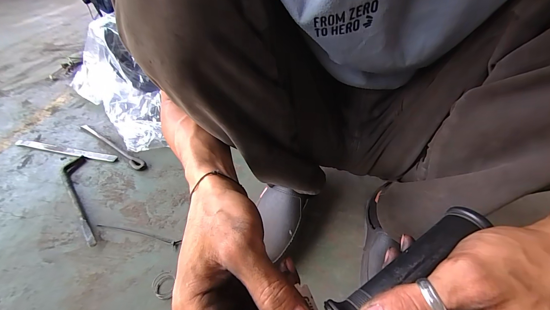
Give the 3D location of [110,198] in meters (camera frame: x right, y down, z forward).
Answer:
(-0.350, 0.092, 0.545)

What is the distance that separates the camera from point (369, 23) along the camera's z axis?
0.197 m

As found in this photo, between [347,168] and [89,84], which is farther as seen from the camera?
[89,84]

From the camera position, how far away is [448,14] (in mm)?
188

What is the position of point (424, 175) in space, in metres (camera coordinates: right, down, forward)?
(0.187, 0.026, 0.321)

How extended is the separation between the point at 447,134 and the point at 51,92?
117.1 centimetres

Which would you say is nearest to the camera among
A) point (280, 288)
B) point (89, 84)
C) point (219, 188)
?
point (280, 288)

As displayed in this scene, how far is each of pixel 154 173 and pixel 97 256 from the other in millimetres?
205

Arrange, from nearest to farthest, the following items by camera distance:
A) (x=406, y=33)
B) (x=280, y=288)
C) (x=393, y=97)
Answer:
(x=280, y=288) < (x=406, y=33) < (x=393, y=97)

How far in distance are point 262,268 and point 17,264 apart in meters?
0.527

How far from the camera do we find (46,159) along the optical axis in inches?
25.03

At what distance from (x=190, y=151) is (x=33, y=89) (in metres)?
1.047

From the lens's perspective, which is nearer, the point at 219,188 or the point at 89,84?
the point at 219,188

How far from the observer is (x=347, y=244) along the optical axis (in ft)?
1.561

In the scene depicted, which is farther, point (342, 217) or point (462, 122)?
point (342, 217)

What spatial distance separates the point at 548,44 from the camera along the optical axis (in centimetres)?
15.1

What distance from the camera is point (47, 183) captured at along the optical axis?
22.61 inches

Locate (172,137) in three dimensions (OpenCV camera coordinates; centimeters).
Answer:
(-13.4, -2.2, 33.3)

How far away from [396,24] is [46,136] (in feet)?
2.901

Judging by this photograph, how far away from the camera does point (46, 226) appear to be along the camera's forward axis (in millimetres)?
485

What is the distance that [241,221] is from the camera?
0.533 ft

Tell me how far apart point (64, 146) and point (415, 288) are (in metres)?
0.826

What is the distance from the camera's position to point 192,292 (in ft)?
0.502
